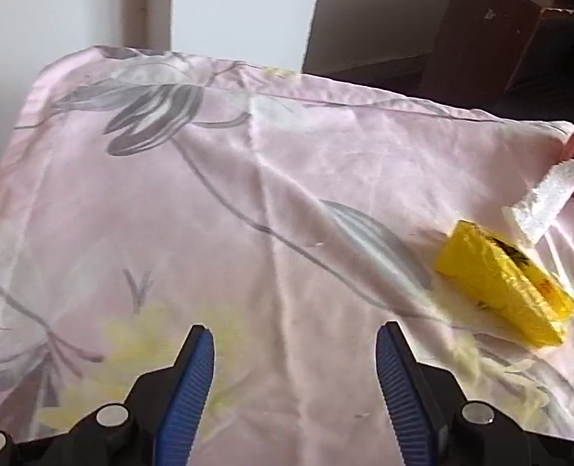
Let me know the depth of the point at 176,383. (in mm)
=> Roughly 89 millimeters
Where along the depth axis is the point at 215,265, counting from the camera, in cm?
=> Roughly 22.1 centimeters
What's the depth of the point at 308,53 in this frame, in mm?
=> Roughly 1107 millimeters
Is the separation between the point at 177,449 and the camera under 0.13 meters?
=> Yes
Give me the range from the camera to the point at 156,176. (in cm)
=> Roughly 25.5 centimeters
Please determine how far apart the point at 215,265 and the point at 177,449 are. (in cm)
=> Roughly 14.5 centimeters
